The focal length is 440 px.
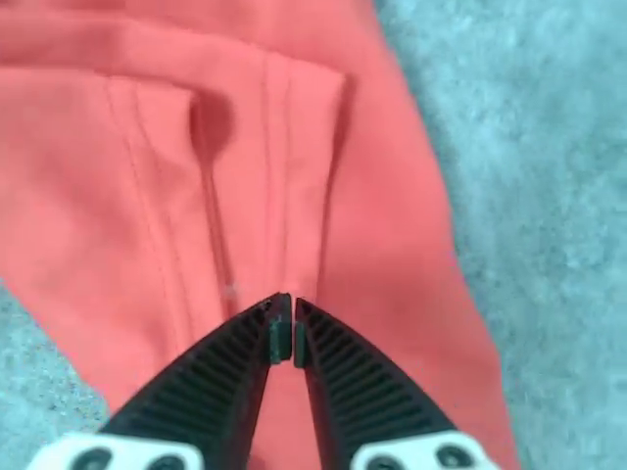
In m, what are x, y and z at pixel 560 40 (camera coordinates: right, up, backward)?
(0.067, 0.055, -0.124)

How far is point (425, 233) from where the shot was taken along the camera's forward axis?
0.14 metres

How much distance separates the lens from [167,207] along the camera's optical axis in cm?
13.3

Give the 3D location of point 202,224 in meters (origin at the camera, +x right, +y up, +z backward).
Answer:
(-0.037, 0.003, -0.134)

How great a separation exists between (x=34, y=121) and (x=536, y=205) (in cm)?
15.0

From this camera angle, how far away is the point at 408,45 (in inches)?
4.85

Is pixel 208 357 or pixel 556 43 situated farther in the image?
pixel 556 43

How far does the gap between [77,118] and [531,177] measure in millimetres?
135

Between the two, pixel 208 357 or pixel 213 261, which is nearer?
pixel 208 357

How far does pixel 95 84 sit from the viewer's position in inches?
4.61

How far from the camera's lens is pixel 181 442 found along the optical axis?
0.254ft

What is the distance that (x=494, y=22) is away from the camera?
12.2 centimetres

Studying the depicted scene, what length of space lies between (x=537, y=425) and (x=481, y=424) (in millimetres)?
33

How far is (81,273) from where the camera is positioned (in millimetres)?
137

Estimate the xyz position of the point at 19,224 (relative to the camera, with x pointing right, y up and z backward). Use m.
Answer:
(-0.089, 0.003, -0.130)

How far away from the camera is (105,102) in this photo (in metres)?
0.12

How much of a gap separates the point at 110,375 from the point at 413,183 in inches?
4.62

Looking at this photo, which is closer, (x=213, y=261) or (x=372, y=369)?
(x=372, y=369)

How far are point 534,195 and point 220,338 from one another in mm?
105

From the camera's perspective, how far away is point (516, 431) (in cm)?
17.9

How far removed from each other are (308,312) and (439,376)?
6.1 centimetres

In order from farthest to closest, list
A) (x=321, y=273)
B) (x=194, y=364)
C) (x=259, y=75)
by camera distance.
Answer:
(x=321, y=273)
(x=259, y=75)
(x=194, y=364)

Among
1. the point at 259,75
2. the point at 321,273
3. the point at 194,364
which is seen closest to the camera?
the point at 194,364
